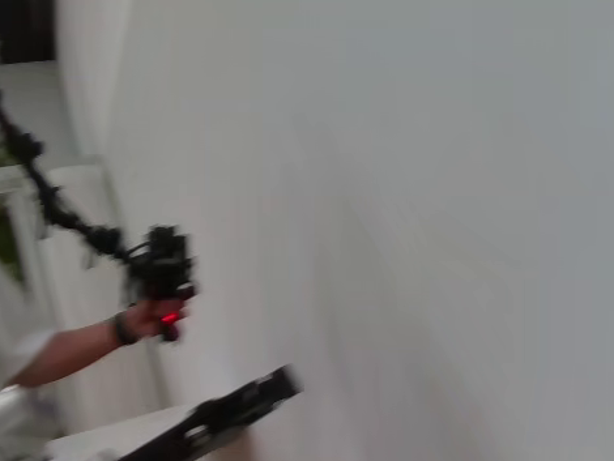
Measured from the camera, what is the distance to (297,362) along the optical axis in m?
1.50

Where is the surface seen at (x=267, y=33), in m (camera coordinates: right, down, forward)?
(-0.064, -0.323, 1.320)

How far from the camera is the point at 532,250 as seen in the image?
0.76 metres

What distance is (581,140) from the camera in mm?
673

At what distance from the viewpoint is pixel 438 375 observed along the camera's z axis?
38.72 inches

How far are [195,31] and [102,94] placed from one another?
4.440ft

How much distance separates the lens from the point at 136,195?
2774 millimetres

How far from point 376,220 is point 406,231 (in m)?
0.08

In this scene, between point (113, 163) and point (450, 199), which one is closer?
point (450, 199)

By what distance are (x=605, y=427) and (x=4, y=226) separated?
319.0 centimetres

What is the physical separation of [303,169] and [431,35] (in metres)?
0.46

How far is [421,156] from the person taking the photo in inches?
36.33

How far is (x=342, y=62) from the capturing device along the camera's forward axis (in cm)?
107.3

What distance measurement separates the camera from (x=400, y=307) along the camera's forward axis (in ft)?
3.43

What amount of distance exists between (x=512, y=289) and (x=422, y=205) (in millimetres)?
183

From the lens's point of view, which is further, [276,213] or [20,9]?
[20,9]

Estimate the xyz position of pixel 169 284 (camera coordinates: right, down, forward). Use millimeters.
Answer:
(-207, 81, 1206)

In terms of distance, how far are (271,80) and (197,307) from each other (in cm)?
103.8

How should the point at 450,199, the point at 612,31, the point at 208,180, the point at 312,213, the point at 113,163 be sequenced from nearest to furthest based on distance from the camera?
1. the point at 612,31
2. the point at 450,199
3. the point at 312,213
4. the point at 208,180
5. the point at 113,163

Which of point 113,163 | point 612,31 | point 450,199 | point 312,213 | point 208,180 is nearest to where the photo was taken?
point 612,31

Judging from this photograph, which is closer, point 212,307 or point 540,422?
point 540,422

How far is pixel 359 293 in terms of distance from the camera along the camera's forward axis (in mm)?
1161

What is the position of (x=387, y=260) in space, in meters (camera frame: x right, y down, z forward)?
(0.108, 0.040, 1.058)
